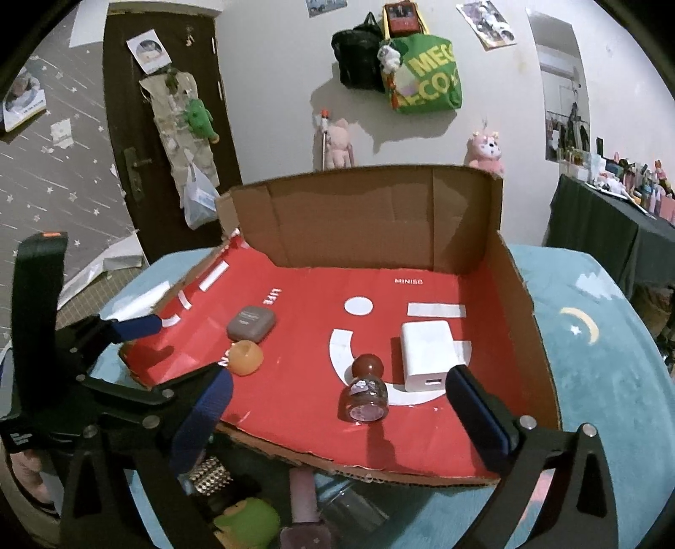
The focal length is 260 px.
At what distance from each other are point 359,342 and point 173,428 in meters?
0.203

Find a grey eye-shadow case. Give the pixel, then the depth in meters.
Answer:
(250, 323), 0.267 meters

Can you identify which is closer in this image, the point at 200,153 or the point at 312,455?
the point at 312,455

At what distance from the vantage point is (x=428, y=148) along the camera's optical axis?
1.056 meters

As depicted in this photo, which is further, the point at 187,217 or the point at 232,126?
the point at 232,126

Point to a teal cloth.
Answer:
(591, 338)

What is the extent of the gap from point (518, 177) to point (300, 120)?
1167 millimetres

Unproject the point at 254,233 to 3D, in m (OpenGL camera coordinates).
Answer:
(-0.129, 0.091, -0.375)

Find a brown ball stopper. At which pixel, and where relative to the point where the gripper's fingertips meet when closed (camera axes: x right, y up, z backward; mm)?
(368, 366), offset (22, -20, -67)

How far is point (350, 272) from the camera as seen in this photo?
1.156 ft

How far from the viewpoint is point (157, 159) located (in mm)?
874

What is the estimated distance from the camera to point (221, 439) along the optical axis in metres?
0.177

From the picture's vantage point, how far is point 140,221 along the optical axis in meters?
0.861

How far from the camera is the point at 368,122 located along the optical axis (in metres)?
1.070

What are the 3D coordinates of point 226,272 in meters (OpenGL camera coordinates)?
(-0.160, 0.030, -0.344)

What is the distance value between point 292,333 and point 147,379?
0.172 metres

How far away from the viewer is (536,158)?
2.812 ft

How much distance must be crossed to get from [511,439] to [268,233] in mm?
374

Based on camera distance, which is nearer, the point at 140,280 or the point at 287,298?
the point at 287,298

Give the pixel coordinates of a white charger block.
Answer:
[426, 354]

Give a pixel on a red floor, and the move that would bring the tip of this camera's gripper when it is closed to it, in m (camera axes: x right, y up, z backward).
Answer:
[295, 388], offset (-0.039, -0.046, -0.084)

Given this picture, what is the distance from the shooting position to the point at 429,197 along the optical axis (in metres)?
0.273
